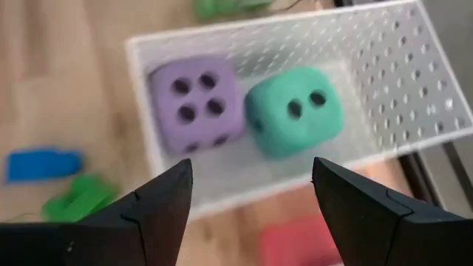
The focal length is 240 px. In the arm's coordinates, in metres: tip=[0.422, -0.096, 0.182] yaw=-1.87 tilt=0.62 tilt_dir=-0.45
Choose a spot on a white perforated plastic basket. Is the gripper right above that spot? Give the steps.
White perforated plastic basket: pixel (370, 43)
Spot straight below the gripper: (228, 186)
Error right in the image ≈ 0.174 m
Error up in the image ≈ 0.176 m
Image right, in the arm's axes = (cos(yaw), sin(yaw)) = (cos(-1.87), sin(-1.87)) = (-0.295, -0.956)
Image up, in the arm's axes = (-sin(yaw), cos(yaw)) = (0.956, -0.295)
Move = error right · image right + error up · image up = 0.174 · (-0.295, -0.956) + 0.176 · (0.956, -0.295) = (0.117, -0.218) m
Target = tip + move = (0.422, -0.096) + (0.117, -0.218) = (0.539, -0.314) m
Distance to move = √(0.117² + (-0.218)²) = 0.247 m
Lined up (within 0.02 m)? 0.247 ≥ 0.02, so no
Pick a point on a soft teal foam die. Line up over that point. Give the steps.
Soft teal foam die: pixel (293, 106)
Spot straight below the gripper: (228, 186)
Error right in the image ≈ 0.056 m
Error up in the image ≈ 0.075 m
Image right, in the arm's axes = (cos(yaw), sin(yaw)) = (cos(-1.87), sin(-1.87)) = (-0.295, -0.956)
Image up, in the arm's axes = (-sin(yaw), cos(yaw)) = (0.956, -0.295)
Move = error right · image right + error up · image up = 0.056 · (-0.295, -0.956) + 0.075 · (0.956, -0.295) = (0.055, -0.076) m
Target = tip + move = (0.422, -0.096) + (0.055, -0.076) = (0.477, -0.172) m
Distance to move = √(0.055² + (-0.076)²) = 0.094 m
Lined up already (within 0.02 m)? 0.094 ≥ 0.02, so no
